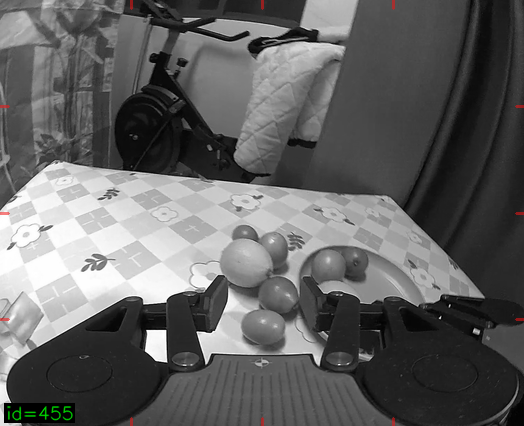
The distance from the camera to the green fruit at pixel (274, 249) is 12.9 inches.
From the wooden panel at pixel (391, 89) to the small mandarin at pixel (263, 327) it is 25.5 inches.
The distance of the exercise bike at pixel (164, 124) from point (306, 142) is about 26.7 inches.
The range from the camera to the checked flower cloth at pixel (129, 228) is 13.7 inches.
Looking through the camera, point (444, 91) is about 20.6 inches away.
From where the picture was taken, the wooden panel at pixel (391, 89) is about 22.6 inches away.
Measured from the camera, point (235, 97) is 50.9 inches away.
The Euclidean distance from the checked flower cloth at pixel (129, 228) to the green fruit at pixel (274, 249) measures 8.4 inches.
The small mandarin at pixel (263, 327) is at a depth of 9.3 inches.
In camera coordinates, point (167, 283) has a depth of 11.3 inches.
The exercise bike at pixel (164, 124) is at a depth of 44.1 inches.
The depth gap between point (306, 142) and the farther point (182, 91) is 7.2 inches.
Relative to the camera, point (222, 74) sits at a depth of 49.3 inches.
